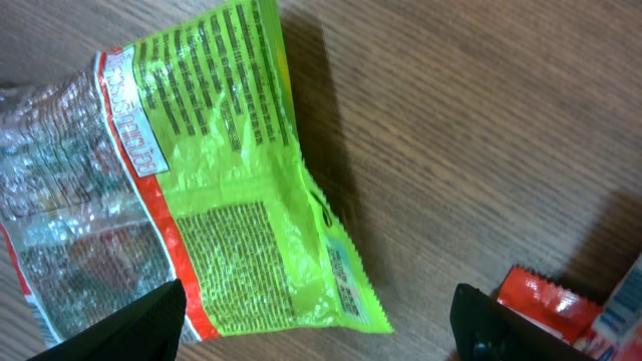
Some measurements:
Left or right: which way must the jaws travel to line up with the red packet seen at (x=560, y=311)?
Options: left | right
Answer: right
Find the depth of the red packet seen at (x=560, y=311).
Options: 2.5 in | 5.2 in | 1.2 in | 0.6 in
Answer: 5.2 in
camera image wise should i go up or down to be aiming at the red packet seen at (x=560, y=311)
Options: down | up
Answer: down
